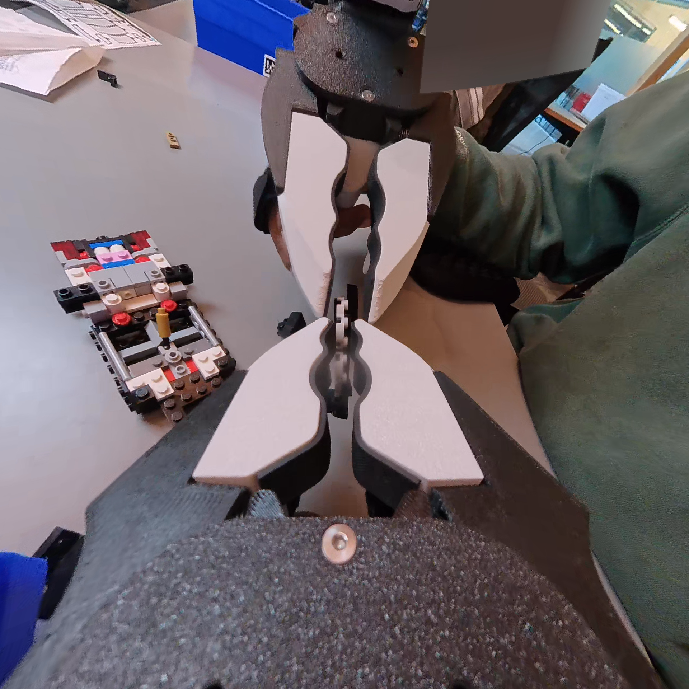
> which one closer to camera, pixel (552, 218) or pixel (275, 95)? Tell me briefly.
Pixel (275, 95).
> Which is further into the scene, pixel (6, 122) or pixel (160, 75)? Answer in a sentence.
Pixel (160, 75) is more distant.
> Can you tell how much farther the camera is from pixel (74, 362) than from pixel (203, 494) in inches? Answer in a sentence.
It's 3.6 inches deeper.
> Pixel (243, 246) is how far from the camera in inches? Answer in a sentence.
The depth is 9.6 inches.
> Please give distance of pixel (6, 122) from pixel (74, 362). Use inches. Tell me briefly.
Around 9.2 inches, point to point.
